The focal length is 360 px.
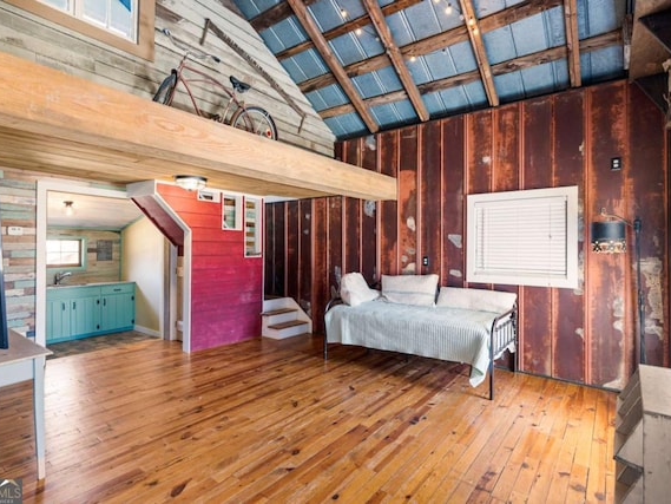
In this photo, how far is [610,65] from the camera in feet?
11.7

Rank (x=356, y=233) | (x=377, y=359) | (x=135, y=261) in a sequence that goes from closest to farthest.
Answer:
(x=377, y=359), (x=356, y=233), (x=135, y=261)

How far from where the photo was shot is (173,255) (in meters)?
5.43

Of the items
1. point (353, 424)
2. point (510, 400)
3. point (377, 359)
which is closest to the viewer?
point (353, 424)

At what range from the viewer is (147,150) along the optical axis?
240cm

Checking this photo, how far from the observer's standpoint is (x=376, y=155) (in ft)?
17.1

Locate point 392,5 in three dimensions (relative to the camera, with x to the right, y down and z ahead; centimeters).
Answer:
(57, -250, 368)

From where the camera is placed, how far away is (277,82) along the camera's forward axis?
476cm

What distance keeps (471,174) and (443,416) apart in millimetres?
2808

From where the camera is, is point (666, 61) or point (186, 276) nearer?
point (666, 61)

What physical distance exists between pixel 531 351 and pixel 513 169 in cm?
204

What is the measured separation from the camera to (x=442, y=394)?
3.44m

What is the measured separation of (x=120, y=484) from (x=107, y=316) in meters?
4.79

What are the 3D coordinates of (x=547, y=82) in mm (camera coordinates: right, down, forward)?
(2262, -1814, 3924)

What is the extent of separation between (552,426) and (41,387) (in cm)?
353

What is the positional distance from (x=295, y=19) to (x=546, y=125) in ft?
10.1

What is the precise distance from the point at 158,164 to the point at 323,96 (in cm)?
265

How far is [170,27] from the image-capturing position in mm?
3614

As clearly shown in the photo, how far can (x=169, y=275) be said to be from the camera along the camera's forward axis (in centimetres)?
561

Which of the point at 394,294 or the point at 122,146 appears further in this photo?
the point at 394,294

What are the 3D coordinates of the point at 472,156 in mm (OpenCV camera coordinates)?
(1651, -1156, 4418)

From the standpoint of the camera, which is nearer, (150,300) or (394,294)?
(394,294)

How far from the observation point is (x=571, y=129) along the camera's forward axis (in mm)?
3850
